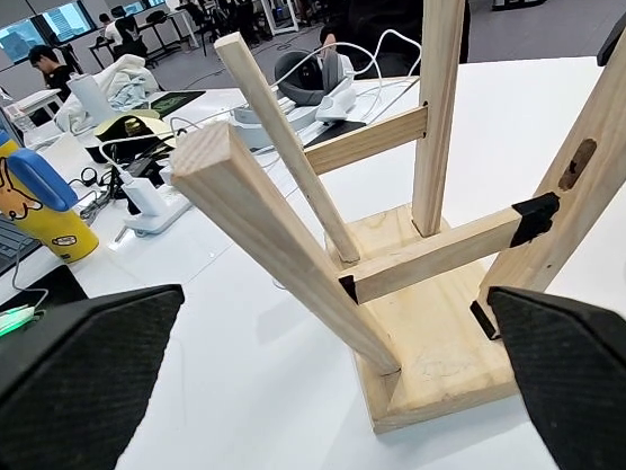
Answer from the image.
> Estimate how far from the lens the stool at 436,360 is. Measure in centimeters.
Approx. 20 centimeters.
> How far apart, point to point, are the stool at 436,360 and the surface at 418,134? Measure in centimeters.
Approx. 17 centimeters.
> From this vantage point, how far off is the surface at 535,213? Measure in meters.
Approx. 0.14 meters.
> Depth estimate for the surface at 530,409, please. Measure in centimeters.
Approx. 7 centimeters.
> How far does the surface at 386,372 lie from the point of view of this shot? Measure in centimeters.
Approx. 21 centimeters.
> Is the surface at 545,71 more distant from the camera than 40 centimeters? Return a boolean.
True
